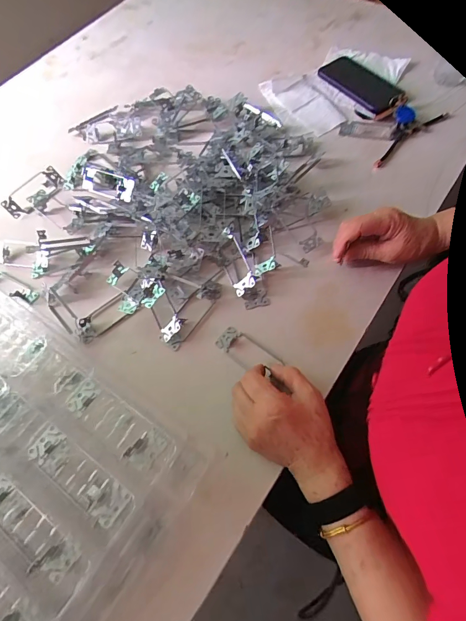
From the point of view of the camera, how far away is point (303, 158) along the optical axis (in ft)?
2.086

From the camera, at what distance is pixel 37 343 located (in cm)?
39.3

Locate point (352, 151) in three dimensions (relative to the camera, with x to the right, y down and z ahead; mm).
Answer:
(207, -275, 639)

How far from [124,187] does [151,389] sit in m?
0.350

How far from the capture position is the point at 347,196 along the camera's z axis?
0.593 m

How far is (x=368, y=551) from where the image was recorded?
335 mm

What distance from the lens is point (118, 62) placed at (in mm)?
800

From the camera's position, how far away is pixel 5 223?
605 millimetres

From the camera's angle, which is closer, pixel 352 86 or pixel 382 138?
pixel 382 138

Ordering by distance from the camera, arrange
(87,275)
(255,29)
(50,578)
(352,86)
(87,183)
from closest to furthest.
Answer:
(50,578), (87,275), (87,183), (352,86), (255,29)

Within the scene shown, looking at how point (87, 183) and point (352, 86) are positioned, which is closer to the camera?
point (87, 183)

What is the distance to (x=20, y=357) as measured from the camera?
38.6 cm

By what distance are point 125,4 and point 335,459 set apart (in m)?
1.128

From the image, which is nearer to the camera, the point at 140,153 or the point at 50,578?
the point at 50,578

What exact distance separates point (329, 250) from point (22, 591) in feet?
1.672

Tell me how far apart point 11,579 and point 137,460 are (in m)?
0.127

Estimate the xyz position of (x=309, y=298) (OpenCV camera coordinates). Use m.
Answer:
(0.109, -0.018, 0.522)

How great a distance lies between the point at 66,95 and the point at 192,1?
1.350ft

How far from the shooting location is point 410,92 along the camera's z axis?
673 mm

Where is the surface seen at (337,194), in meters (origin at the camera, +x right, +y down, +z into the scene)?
(0.169, -0.188, 0.597)

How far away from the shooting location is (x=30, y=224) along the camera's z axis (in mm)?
622

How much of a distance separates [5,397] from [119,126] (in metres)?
0.537

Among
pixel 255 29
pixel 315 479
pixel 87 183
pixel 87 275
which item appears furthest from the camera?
pixel 255 29
